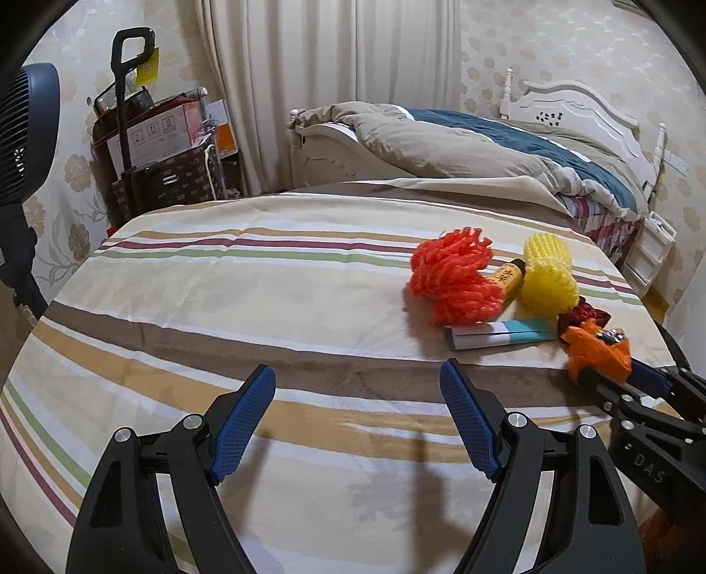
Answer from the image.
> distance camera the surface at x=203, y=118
40.6 inches
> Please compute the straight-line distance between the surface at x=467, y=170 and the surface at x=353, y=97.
62.8 inches
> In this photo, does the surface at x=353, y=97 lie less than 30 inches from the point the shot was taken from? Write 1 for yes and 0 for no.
0
